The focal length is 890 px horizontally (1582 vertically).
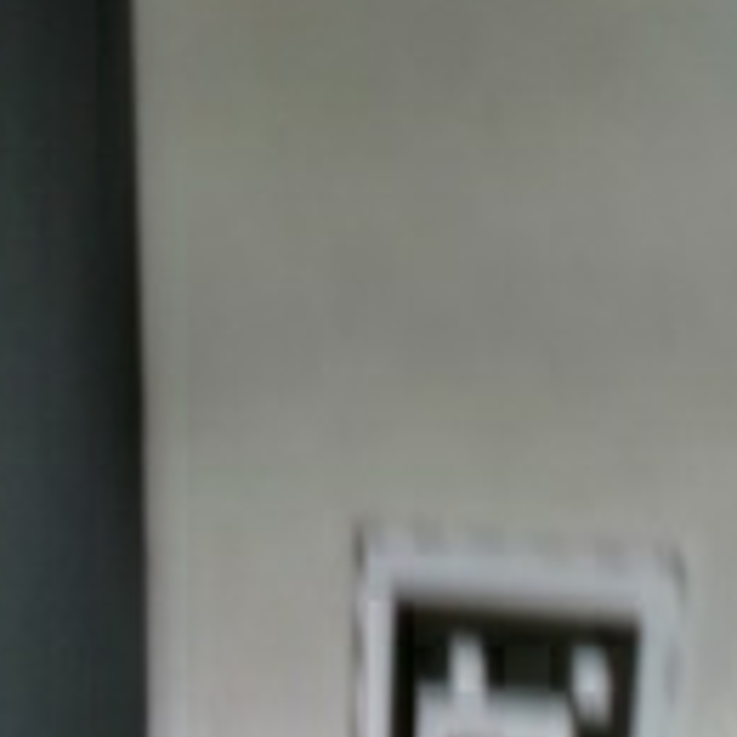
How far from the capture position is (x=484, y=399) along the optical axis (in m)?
0.071

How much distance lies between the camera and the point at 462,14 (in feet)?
0.217

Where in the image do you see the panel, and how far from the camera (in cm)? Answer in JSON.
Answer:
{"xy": [501, 252], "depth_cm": 6.9}

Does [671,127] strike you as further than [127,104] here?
No

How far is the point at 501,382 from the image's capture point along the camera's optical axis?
70mm

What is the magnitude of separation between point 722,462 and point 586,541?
11mm

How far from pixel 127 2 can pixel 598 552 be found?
0.187ft

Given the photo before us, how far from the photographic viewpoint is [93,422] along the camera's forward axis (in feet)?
0.336

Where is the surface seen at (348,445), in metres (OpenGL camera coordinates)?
(-0.002, -0.003, -0.071)

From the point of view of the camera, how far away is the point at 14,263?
0.324 ft

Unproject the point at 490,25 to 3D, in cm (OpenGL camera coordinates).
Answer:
(0.9, 1.4, -6.6)

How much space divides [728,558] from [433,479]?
24mm

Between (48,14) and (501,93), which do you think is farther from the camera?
(48,14)

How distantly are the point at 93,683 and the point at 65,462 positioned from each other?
16 mm

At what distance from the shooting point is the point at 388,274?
0.069m

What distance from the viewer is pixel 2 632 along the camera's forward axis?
107mm

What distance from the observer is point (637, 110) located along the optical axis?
0.067 m
